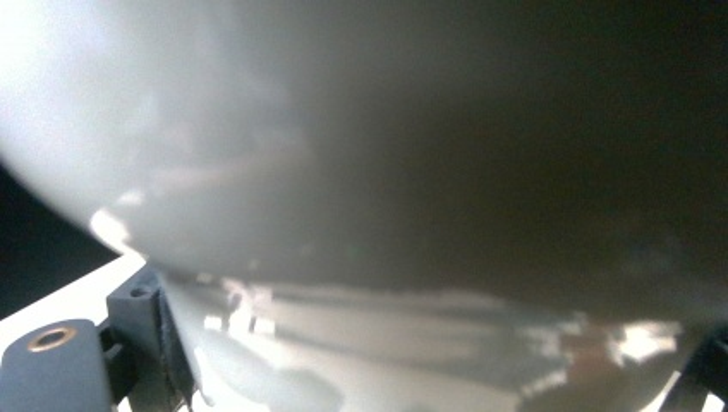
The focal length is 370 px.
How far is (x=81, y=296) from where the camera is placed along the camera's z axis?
412mm

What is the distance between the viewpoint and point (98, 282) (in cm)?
43.3
